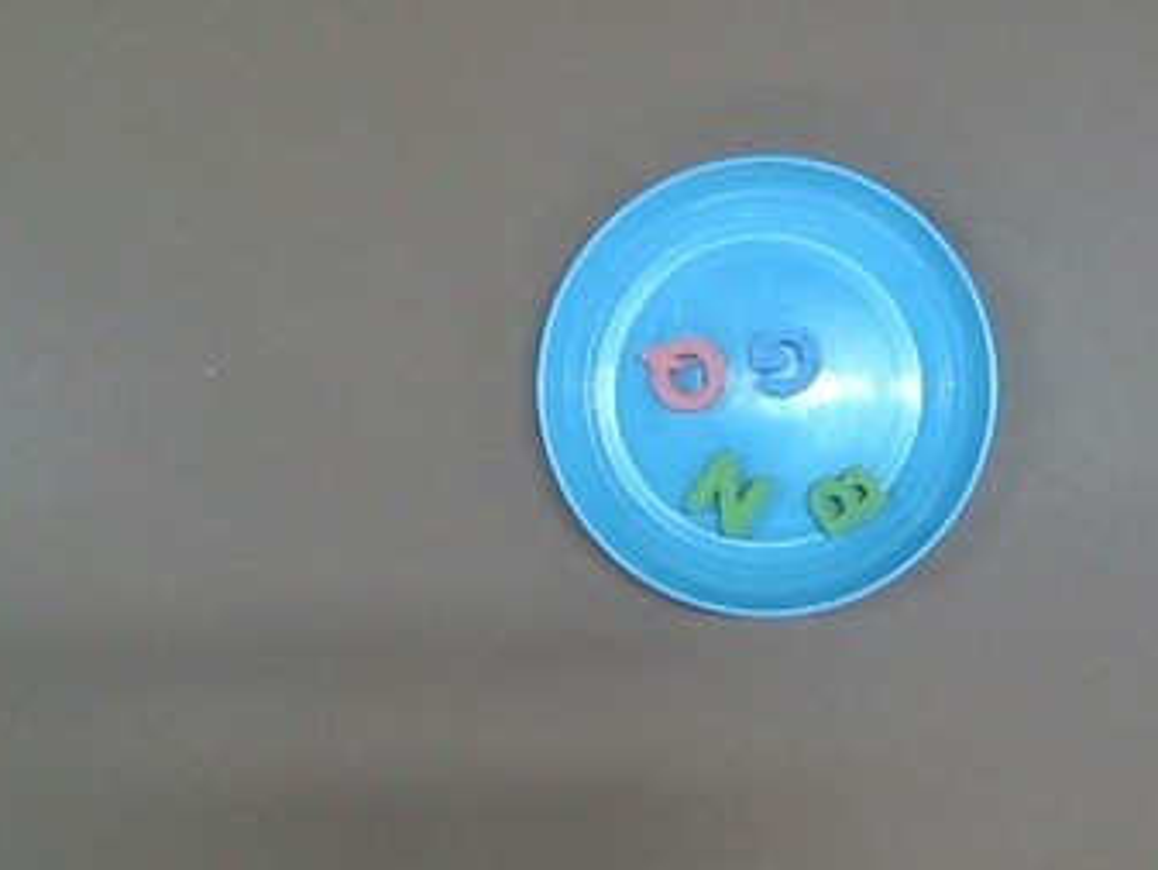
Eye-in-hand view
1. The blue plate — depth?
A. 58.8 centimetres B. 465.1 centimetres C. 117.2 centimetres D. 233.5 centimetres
A
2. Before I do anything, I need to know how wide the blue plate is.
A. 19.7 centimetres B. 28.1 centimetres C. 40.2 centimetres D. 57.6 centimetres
A
